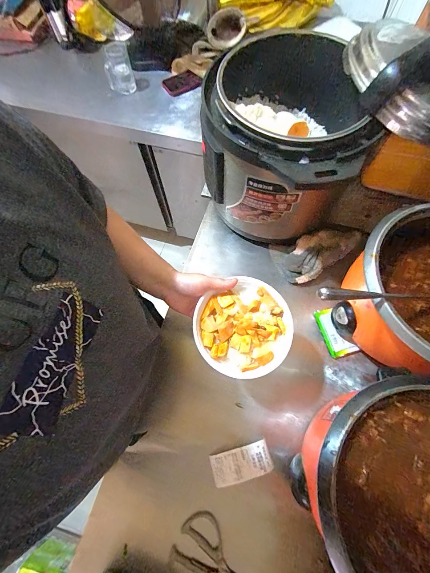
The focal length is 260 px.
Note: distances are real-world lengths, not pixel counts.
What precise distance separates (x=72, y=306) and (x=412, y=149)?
0.768 metres

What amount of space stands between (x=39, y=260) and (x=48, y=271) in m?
0.012

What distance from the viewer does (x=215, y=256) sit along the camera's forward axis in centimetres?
71.8

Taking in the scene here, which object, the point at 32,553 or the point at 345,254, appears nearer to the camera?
the point at 345,254

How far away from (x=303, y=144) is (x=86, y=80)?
106.7 centimetres

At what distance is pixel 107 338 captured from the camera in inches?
11.72

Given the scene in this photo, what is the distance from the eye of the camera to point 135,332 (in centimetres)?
34.2

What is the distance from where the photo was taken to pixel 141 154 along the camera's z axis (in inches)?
38.23

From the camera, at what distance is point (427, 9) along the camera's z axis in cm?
66.2

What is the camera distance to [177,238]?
1440 millimetres

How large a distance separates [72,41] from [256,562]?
5.485 feet

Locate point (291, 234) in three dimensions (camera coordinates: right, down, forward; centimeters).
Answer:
(19.1, -12.9, 64.9)

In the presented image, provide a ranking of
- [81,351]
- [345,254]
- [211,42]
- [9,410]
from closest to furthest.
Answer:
1. [9,410]
2. [81,351]
3. [345,254]
4. [211,42]

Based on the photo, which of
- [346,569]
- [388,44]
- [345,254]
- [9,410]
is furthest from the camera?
[345,254]

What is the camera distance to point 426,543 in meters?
0.326

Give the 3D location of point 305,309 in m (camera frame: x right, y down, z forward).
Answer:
(0.221, 0.057, 0.639)

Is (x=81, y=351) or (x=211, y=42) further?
(x=211, y=42)

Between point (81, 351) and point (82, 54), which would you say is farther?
point (82, 54)

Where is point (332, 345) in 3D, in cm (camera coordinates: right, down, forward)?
(26.9, 13.6, 59.8)

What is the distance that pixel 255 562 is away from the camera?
486 millimetres

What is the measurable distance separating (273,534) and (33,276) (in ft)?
2.106

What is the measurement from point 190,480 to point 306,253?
586mm

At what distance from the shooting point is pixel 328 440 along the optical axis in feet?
1.151
